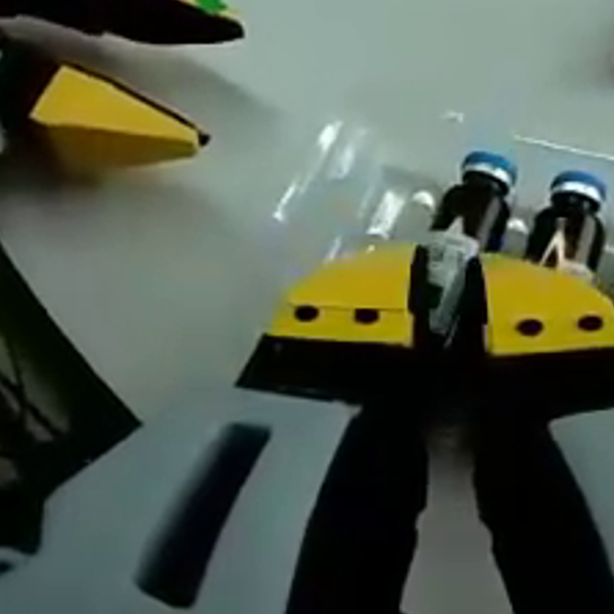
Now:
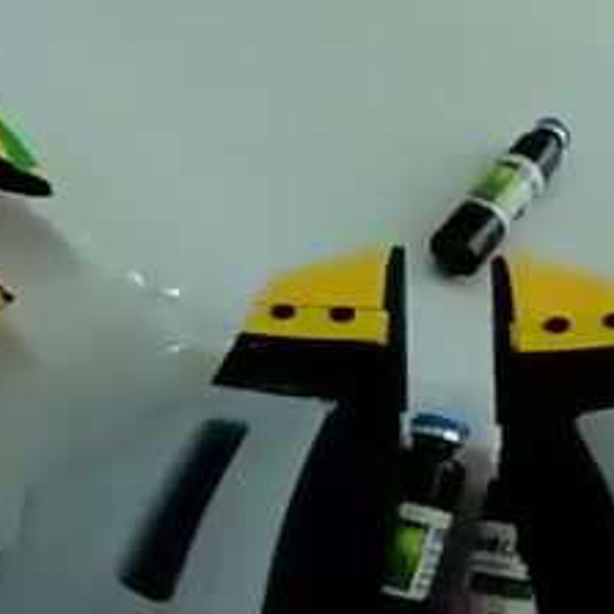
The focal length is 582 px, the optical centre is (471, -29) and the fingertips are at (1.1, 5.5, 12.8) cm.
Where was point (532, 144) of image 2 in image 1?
out of view
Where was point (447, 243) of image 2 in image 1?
out of view
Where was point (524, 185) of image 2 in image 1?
out of view
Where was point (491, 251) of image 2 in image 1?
out of view
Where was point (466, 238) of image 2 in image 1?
out of view
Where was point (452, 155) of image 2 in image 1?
out of view
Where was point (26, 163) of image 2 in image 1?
[215, 7]
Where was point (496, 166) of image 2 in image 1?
out of view
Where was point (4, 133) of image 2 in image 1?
out of view
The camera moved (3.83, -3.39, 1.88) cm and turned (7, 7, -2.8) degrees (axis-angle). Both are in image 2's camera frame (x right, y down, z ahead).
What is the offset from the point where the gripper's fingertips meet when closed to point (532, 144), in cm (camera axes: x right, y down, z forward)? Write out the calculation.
Same point in image 1: out of view, so can't triangulate
Depth: about 19.9 cm
Right of the camera: about 2.2 cm
Down from the camera: about 6.1 cm
From the fingertips = (right, down, depth) - fingertips = (2.2, 6.1, 19.9) - (1.1, 5.5, 12.8) = (1.1, 0.6, 7.1) cm
Between the fingers? no
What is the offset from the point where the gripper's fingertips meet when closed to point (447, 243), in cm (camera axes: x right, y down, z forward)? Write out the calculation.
Same point in image 1: out of view, so can't triangulate
Depth: about 16.6 cm
Right of the camera: about -0.7 cm
Down from the camera: about 8.4 cm
From the fingertips = (right, down, depth) - fingertips = (-0.7, 8.4, 16.6) - (1.1, 5.5, 12.8) = (-1.8, 2.9, 3.8) cm
Between the fingers? no
